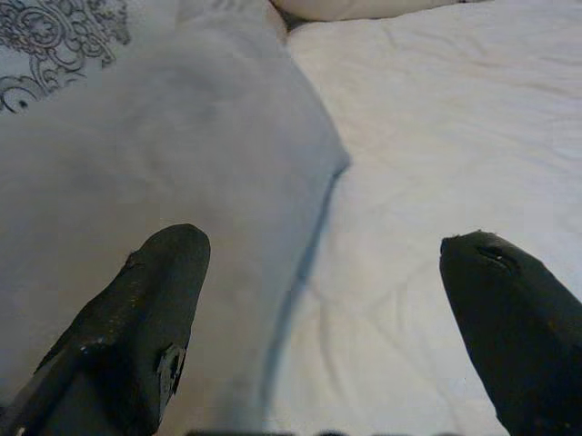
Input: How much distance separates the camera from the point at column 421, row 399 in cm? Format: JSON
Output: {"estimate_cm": 27.4}
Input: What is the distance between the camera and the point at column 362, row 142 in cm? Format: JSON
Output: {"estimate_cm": 52.3}
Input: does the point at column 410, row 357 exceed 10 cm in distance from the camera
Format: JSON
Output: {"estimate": true}
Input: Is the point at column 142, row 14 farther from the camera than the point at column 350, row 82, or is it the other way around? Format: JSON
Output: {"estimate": "point at column 350, row 82"}
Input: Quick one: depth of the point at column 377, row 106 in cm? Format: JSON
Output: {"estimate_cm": 59.4}
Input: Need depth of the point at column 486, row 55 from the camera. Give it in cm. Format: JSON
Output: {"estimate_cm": 68.1}
